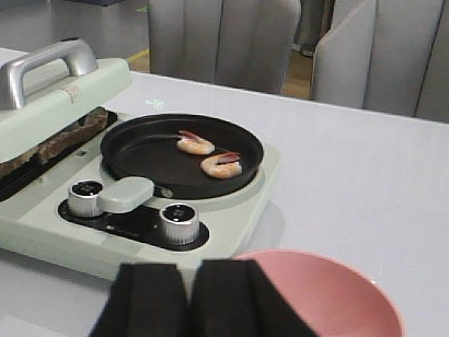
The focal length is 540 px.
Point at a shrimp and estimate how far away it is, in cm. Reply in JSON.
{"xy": [219, 166], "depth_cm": 53.5}
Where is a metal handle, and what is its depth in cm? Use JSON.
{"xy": [76, 53], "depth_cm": 54.2}
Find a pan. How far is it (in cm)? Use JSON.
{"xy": [139, 148], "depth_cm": 58.3}
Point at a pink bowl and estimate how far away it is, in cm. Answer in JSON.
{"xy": [334, 298], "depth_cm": 40.0}
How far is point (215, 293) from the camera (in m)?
0.099
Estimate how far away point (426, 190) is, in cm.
64.5
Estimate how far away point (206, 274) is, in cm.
10.5
